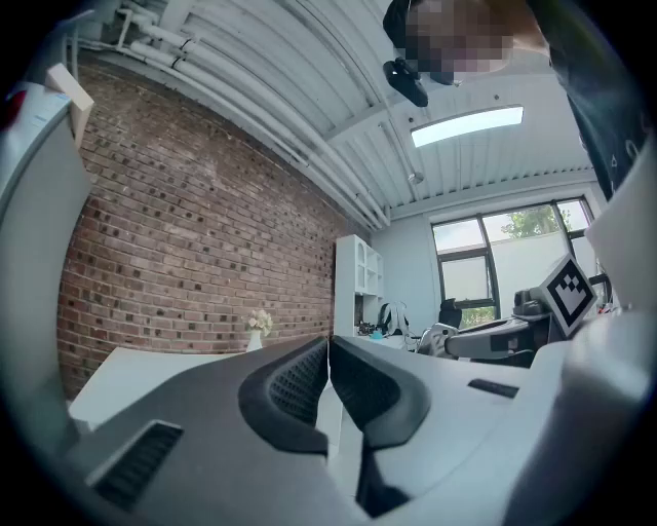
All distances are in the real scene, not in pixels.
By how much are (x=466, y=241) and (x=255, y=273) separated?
3421 mm

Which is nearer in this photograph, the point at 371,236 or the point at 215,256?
the point at 215,256

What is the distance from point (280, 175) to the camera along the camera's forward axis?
1.46 metres

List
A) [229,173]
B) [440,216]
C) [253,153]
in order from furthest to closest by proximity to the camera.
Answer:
[440,216] → [253,153] → [229,173]

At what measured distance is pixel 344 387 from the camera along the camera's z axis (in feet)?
0.25

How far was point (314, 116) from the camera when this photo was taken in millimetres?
1347

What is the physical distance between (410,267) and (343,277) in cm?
147.3

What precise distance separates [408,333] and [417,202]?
7.771 ft

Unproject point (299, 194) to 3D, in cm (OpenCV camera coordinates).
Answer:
(-32.0, -74.3, 164.9)

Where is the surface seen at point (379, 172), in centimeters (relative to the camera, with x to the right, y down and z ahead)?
(78.4, -135.8, 212.5)

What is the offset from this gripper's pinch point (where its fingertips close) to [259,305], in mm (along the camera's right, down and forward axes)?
(-536, 290, 1007)

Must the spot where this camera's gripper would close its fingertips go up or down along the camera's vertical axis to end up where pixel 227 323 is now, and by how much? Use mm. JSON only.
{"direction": "down", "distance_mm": 365}

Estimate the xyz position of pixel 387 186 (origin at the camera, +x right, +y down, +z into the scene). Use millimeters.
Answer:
(1018, -1276, 2420)

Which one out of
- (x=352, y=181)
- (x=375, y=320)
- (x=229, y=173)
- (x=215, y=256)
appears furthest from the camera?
(x=375, y=320)

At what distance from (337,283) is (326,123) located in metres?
1.87

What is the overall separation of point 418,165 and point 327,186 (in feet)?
4.62

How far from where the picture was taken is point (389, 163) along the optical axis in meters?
1.96

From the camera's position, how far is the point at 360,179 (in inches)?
84.98

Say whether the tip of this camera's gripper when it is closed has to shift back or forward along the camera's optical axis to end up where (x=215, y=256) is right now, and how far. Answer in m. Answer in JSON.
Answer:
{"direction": "forward", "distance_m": 0.797}

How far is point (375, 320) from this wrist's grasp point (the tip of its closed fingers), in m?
2.29

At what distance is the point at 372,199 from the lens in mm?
2139

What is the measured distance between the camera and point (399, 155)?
5.914 ft

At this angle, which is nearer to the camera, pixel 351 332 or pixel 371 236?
pixel 351 332

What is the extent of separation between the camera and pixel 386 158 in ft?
6.18

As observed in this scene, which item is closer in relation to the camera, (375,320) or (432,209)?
(375,320)

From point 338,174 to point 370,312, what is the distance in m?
2.00

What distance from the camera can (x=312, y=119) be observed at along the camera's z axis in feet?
4.53
